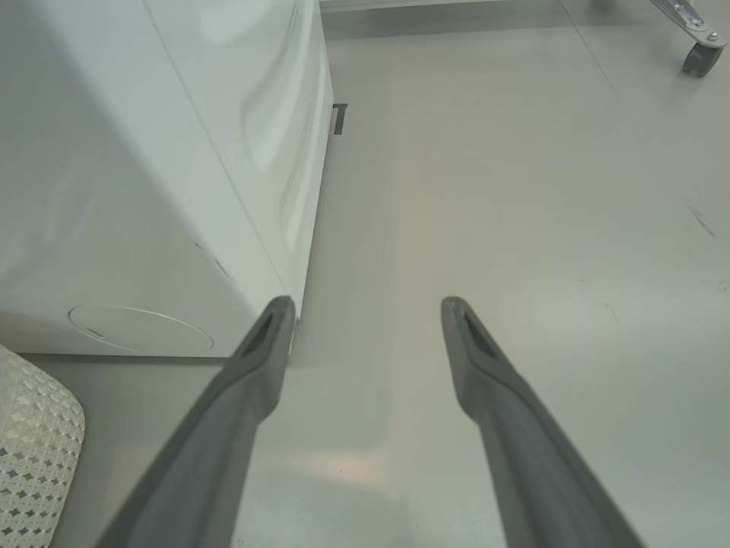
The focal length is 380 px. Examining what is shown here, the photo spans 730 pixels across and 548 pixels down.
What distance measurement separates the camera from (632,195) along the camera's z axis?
461 millimetres

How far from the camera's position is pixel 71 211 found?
180mm

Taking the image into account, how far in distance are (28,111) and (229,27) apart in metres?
0.134

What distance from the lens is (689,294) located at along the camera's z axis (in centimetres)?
37.3

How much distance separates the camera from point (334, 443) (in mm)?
314

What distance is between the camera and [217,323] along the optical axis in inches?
10.93

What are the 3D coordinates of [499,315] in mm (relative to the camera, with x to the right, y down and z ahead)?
(134, 42, 377)

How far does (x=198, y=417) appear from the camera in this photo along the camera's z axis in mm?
68

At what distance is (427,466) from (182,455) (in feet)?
0.925

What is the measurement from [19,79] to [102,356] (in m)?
0.327

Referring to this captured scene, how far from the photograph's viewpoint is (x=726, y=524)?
0.838 ft

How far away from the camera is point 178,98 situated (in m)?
0.174

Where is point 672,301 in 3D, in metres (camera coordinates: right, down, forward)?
(0.303, 0.027, 0.370)

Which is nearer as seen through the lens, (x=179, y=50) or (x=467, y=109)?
(x=179, y=50)

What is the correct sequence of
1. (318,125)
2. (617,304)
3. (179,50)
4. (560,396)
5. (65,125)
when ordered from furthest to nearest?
(318,125), (617,304), (560,396), (179,50), (65,125)

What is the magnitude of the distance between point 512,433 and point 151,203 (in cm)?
17.9

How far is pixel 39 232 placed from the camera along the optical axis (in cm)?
19.2

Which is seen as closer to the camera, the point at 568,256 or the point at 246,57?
the point at 246,57

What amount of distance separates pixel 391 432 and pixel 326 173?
358 mm

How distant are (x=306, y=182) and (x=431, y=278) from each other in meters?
0.174

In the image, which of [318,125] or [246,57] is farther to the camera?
[318,125]

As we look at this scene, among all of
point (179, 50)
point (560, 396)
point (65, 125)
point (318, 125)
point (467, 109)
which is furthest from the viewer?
point (467, 109)

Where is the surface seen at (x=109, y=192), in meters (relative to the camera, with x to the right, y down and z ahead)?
(-0.119, -0.038, 0.170)
